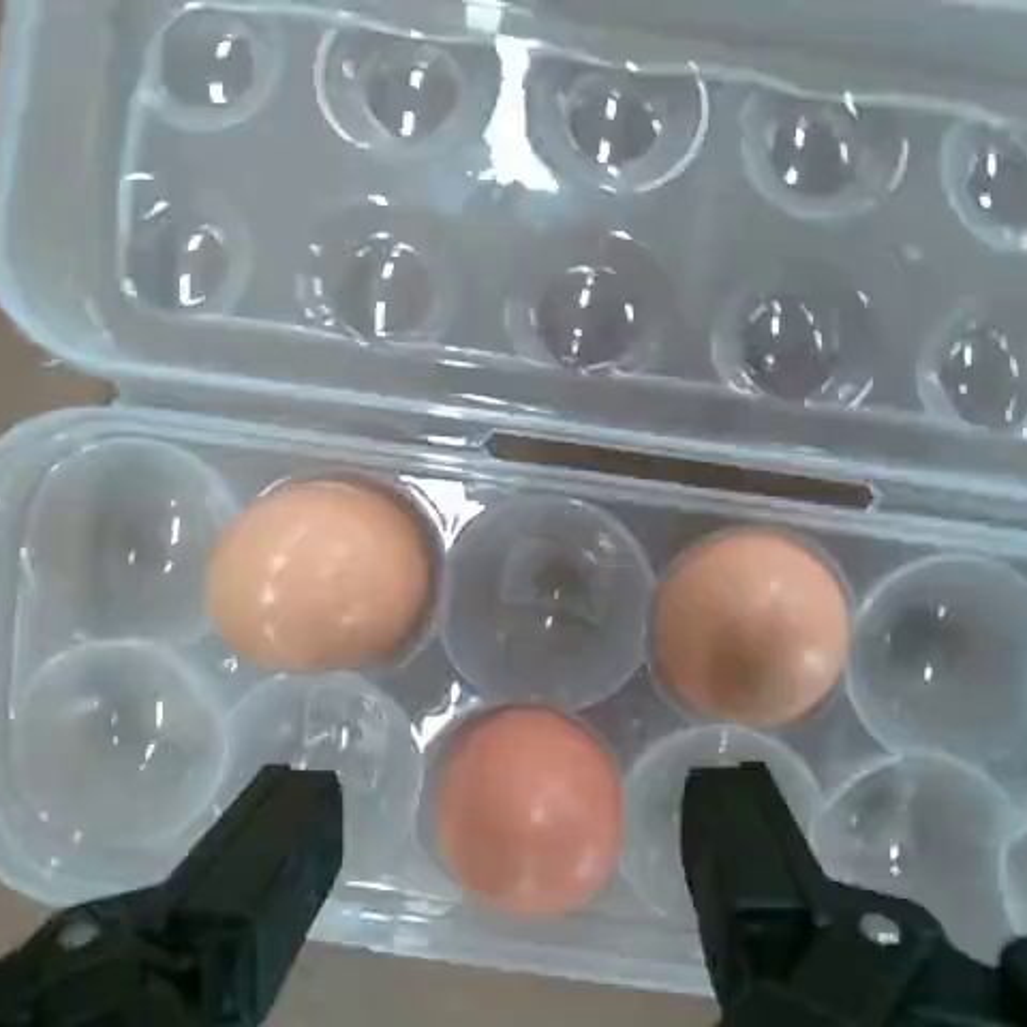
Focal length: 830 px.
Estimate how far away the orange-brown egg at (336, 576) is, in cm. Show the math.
Real size ≈ 4.6 cm
Edges: (210, 576), (433, 576)
Size in pixels = 433 - 210 = 223 px
Distance from the camera = focal length × real size / size in pixels = 830 × 4.6 / 223 = 17.1 cm
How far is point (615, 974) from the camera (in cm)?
18.5
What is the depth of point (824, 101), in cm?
18.8
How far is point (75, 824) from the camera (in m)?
0.193
